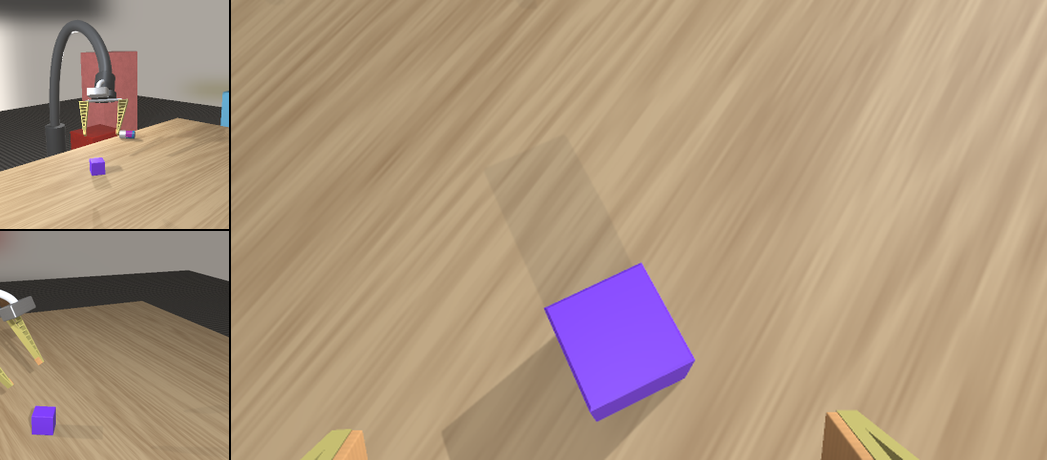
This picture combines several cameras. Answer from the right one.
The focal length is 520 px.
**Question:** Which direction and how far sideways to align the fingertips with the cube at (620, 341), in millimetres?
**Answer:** right 11 millimetres

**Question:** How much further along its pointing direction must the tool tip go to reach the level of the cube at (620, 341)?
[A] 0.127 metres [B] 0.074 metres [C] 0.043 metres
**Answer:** B

